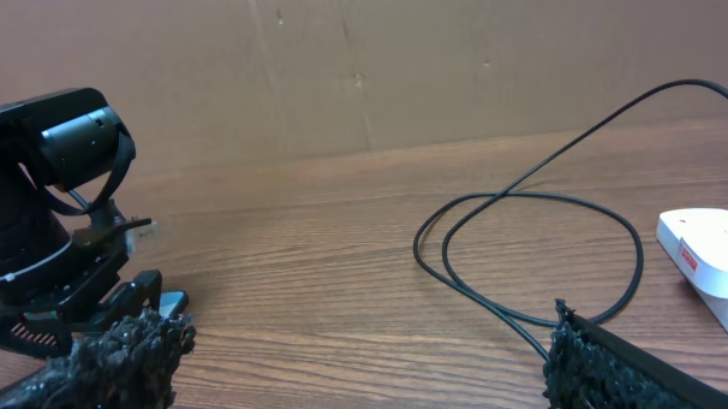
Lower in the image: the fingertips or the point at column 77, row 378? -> the point at column 77, row 378
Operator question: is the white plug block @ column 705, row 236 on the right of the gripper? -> yes
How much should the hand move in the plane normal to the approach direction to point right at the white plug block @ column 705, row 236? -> right by 24.5 cm, down by 7.6 cm
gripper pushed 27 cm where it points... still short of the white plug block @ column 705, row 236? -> no
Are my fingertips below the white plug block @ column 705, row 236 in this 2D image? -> yes
